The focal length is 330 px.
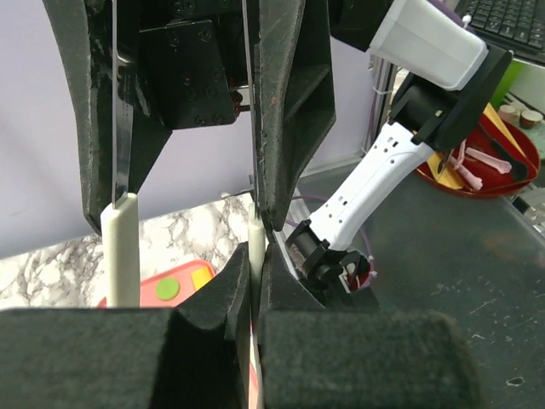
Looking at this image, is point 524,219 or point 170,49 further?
point 524,219

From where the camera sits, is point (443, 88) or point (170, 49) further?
point (443, 88)

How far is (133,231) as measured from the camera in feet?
0.397

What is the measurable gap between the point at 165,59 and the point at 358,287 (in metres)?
0.544

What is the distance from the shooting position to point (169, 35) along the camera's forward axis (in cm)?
14.7

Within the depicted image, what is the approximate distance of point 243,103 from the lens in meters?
0.174

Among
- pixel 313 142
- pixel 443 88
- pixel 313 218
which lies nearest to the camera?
pixel 313 142

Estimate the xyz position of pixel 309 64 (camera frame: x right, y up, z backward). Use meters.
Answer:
(0.015, 0.062, -0.144)

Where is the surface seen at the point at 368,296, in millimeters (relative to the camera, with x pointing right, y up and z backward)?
(167, -157, -599)

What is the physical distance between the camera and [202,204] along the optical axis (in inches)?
29.88

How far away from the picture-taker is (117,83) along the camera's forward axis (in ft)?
0.428

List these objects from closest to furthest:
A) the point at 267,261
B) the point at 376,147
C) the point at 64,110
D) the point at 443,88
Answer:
the point at 267,261 < the point at 443,88 < the point at 376,147 < the point at 64,110

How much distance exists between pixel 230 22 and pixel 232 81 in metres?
0.026

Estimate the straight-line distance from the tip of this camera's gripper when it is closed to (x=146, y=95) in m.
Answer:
0.091

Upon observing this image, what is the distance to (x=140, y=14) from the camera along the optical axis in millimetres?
147

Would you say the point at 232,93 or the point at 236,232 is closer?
the point at 232,93

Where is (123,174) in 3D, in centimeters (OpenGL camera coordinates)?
(-5.9, 1.3, -12.9)

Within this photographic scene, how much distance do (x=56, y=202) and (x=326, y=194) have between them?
1.878ft

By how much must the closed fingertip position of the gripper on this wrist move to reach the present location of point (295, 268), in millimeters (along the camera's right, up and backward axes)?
(43, -86, -435)

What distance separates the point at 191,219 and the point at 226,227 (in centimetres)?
8.4

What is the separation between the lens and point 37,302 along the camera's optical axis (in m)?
0.622

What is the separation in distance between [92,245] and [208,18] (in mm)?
680

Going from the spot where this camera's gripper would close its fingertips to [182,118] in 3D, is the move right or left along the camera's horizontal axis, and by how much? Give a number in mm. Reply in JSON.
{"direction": "left", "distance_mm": 41}

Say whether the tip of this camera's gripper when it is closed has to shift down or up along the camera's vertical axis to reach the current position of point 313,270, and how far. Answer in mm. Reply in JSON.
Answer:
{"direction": "down", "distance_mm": 74}

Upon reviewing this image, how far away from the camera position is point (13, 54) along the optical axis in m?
0.476

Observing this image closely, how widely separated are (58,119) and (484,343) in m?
0.801

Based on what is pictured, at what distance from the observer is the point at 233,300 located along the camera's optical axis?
84mm
